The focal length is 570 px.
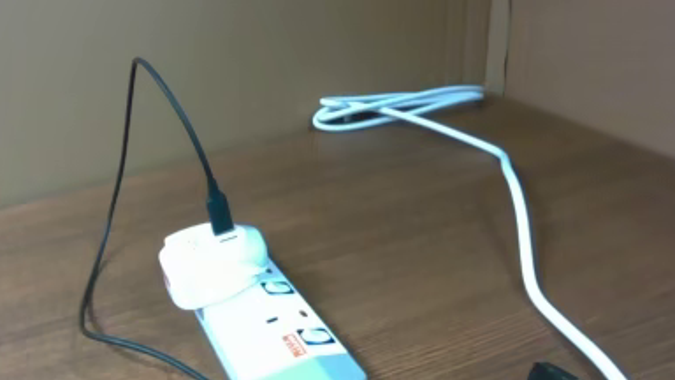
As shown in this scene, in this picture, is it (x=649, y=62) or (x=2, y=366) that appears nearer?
(x=2, y=366)

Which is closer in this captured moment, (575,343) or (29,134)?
(575,343)

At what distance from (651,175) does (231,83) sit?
15.94 inches

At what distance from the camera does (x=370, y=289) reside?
0.412 m

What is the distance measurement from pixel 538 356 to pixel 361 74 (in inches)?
16.30

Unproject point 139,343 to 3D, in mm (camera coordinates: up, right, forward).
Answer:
(-103, -133, 368)

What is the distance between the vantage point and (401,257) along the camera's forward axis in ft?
1.454

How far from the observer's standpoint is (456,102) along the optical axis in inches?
27.35

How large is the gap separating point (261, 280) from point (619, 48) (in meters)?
0.423

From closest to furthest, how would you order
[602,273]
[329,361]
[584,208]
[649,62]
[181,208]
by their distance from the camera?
[329,361], [602,273], [584,208], [181,208], [649,62]

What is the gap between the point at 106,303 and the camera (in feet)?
1.331

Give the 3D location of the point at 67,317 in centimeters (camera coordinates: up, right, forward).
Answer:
(-9.4, -19.7, 39.2)

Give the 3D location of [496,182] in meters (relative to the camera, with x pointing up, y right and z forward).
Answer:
(0.007, 0.139, 0.540)

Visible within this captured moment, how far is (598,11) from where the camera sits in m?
0.595

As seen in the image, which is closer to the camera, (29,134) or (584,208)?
(584,208)

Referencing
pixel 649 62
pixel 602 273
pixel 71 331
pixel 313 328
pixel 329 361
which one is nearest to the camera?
pixel 329 361

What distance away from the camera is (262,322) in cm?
34.4

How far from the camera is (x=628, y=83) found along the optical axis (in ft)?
1.921

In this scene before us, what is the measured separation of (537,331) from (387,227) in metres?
0.148

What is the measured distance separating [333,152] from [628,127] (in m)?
0.284

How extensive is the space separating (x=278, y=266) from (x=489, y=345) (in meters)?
0.160

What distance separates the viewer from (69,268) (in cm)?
44.7

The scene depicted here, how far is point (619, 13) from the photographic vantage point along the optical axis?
1.885ft
